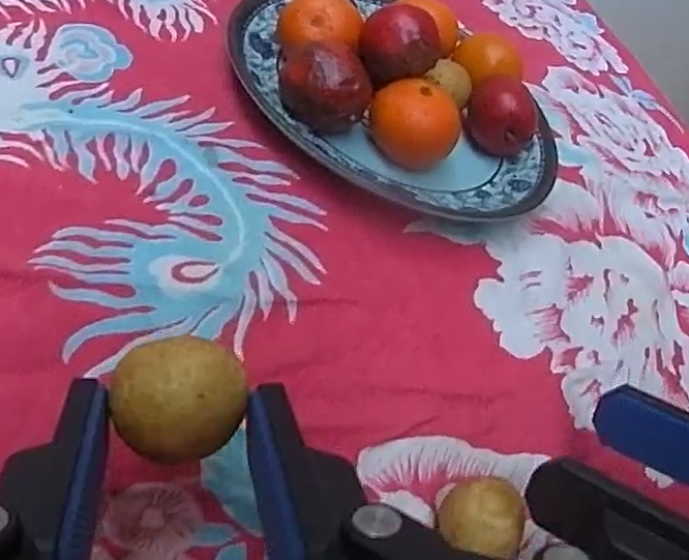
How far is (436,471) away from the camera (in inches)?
6.81

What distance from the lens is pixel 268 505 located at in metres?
0.10

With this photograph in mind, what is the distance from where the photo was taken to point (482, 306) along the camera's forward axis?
21.5 cm

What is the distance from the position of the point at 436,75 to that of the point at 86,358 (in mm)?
178

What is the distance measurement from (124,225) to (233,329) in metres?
0.04

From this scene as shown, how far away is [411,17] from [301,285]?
10.9 centimetres

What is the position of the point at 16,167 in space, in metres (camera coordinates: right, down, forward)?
(-0.098, -0.034, 0.170)

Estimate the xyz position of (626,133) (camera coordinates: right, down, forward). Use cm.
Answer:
(17.4, -8.2, 34.8)

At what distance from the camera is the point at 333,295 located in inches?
7.54

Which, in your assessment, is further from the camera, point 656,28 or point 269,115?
point 656,28

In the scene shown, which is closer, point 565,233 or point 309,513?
point 309,513

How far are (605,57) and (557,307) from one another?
0.888ft

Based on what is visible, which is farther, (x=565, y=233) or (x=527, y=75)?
(x=527, y=75)

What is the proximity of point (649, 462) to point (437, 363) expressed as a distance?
0.07m

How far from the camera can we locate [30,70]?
19.3 centimetres

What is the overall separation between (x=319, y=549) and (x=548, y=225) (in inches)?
7.92

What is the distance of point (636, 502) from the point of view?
0.407 ft

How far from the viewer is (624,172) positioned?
0.31 meters

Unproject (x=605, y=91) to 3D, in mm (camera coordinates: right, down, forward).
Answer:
(174, -113, 372)

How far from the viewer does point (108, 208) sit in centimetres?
17.7

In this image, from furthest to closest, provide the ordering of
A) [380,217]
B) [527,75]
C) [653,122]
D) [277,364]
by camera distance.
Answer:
[653,122] → [527,75] → [380,217] → [277,364]

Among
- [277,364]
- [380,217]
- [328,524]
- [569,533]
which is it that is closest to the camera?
[328,524]

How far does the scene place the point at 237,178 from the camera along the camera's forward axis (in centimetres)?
20.5
